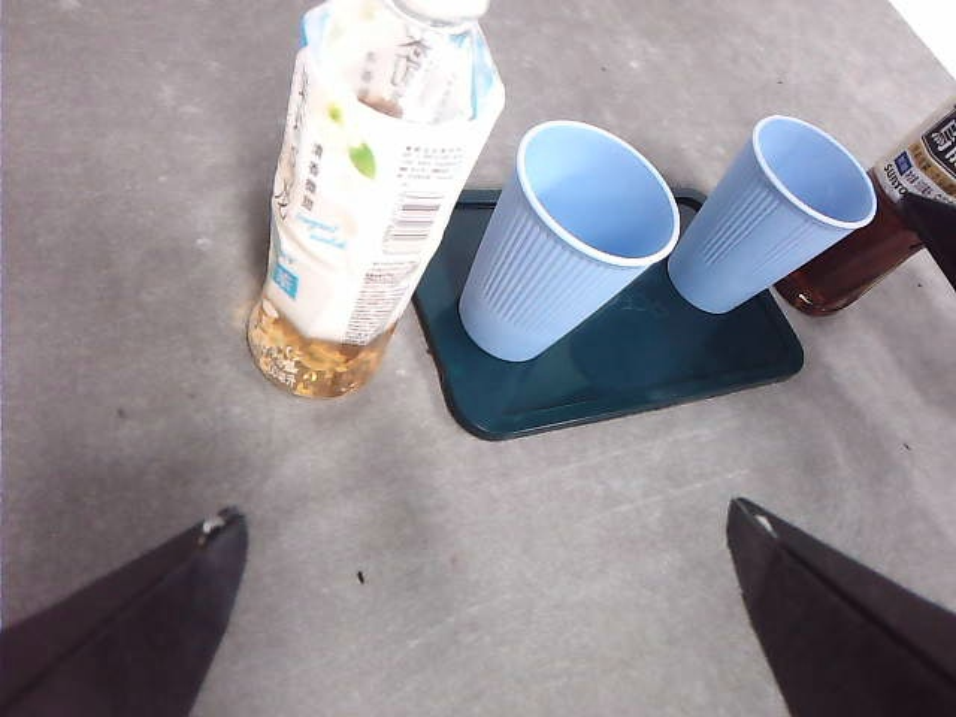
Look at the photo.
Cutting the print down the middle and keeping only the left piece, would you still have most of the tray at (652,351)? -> no
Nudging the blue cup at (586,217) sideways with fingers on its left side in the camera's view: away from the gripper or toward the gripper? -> away from the gripper
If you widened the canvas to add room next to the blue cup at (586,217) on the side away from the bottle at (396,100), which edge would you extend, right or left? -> right
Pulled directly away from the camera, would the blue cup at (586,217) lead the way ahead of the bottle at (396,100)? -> yes
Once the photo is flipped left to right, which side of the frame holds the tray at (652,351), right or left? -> left
